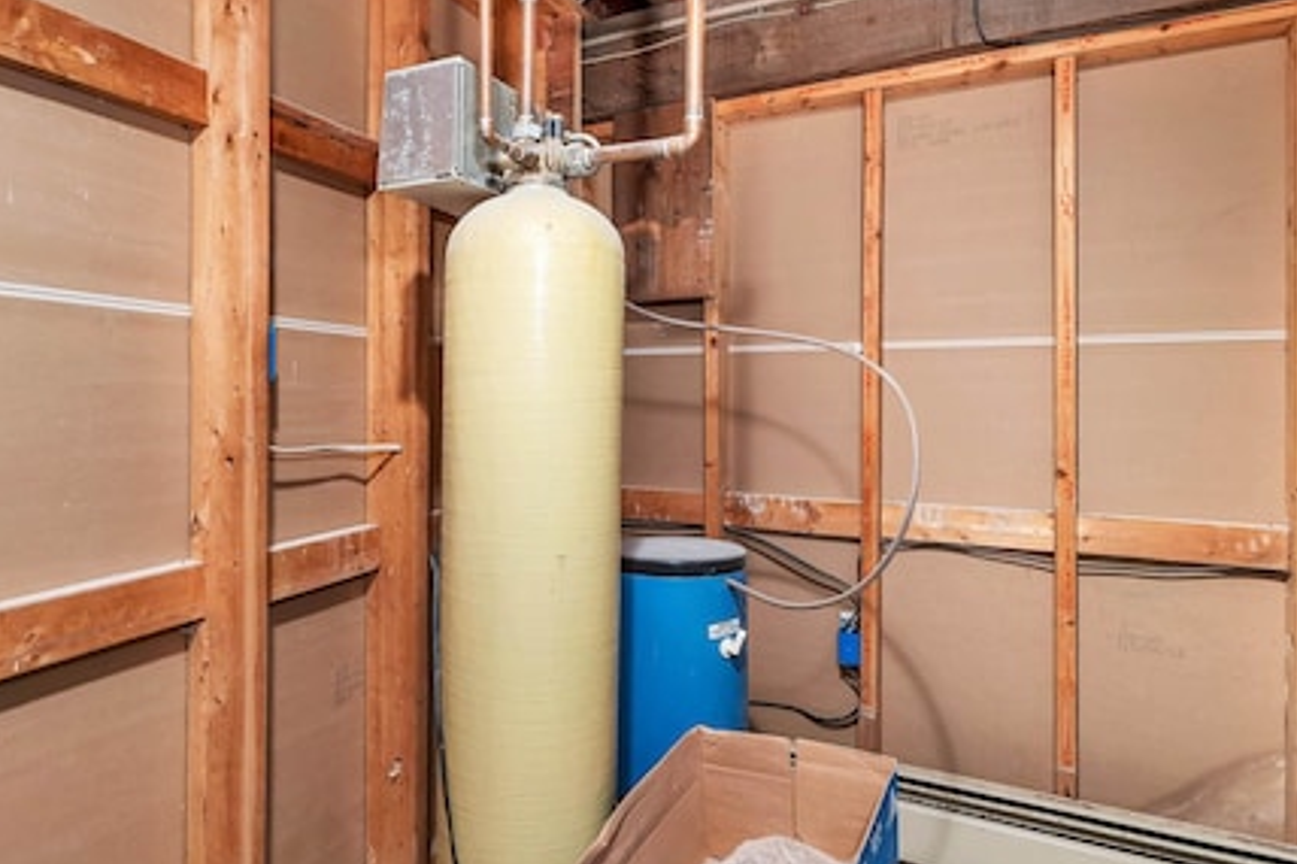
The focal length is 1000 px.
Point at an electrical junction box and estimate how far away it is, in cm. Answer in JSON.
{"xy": [440, 134], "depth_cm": 155.7}
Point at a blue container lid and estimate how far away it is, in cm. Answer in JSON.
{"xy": [680, 556], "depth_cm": 186.3}
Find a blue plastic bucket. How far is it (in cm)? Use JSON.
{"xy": [680, 644], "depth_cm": 179.6}
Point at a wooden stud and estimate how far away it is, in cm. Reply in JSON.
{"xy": [401, 474], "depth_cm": 187.7}
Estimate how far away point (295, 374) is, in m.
1.723
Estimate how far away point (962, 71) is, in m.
2.302
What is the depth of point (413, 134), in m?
1.583
